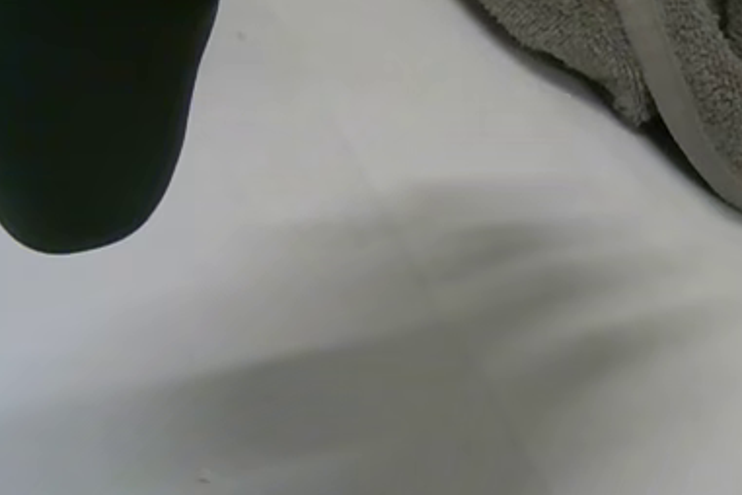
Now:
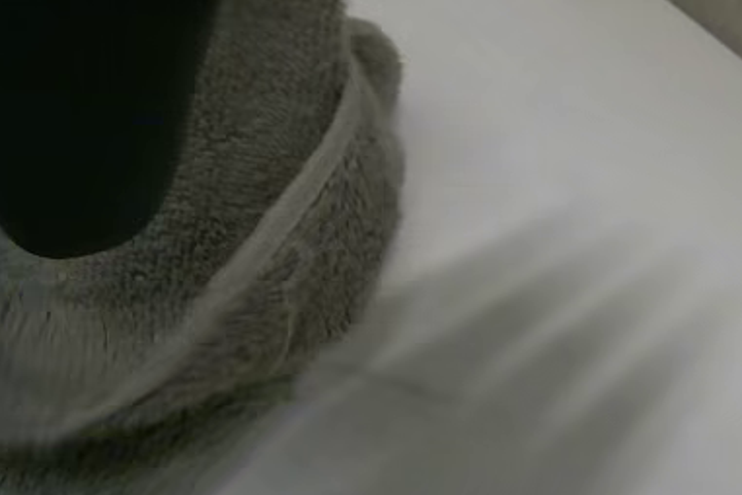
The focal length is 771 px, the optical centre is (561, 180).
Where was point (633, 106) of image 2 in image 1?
out of view
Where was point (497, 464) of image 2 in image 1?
out of view
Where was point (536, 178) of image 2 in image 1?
out of view
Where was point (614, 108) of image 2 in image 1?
out of view
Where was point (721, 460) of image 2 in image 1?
out of view
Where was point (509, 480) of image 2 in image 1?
out of view
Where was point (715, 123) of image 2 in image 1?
out of view
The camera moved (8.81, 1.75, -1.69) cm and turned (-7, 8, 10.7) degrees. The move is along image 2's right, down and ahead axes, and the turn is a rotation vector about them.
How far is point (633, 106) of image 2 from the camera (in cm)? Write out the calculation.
In image 1: out of view, so can't triangulate
Depth by eye ≈ 46.8 cm
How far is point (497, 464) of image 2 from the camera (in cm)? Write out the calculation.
In image 1: out of view, so can't triangulate
Depth by eye ≈ 23.0 cm
